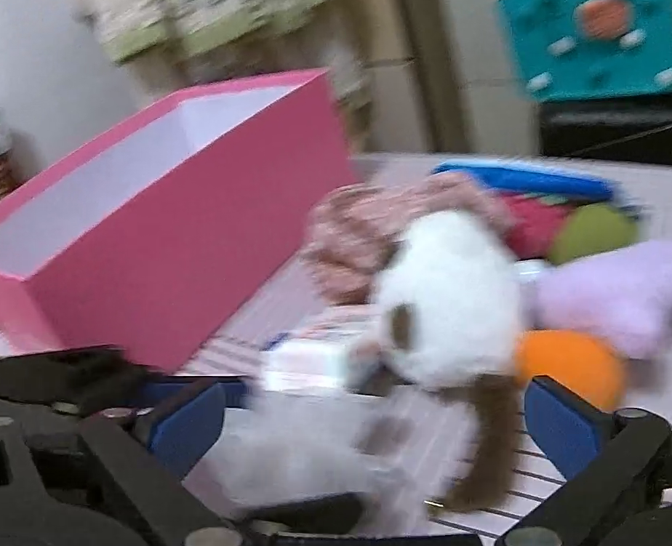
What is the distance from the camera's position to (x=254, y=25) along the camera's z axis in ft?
3.387

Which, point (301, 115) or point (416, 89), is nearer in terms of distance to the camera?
point (301, 115)

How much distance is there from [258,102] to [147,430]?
1.366 ft

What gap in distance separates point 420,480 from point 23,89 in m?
1.555

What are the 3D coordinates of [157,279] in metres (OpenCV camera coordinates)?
(-0.105, 0.004, 0.308)

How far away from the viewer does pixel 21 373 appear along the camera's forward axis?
0.195 metres

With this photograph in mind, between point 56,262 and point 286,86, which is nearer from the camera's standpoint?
point 56,262

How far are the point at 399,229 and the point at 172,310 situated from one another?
0.148 metres

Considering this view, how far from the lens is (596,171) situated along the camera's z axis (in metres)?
0.393

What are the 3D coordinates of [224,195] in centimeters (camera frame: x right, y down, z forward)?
(-7.2, -5.0, 34.2)

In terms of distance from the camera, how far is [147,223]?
297 millimetres

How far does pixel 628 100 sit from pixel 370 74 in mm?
737

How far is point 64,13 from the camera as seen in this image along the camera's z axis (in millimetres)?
1325

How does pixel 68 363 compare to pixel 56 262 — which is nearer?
pixel 68 363

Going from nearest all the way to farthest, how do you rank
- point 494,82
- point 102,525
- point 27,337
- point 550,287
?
point 102,525
point 550,287
point 27,337
point 494,82

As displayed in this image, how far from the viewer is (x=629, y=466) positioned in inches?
2.70

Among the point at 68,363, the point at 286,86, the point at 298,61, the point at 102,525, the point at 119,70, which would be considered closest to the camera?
the point at 102,525

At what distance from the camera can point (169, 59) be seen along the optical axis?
1020 millimetres

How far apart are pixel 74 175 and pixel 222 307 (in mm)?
221

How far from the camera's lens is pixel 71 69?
139.8 centimetres

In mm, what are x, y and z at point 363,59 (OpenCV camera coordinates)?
(66, -558, 1339)

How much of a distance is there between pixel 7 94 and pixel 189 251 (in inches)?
53.38

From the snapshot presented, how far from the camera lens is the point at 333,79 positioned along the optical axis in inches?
51.80
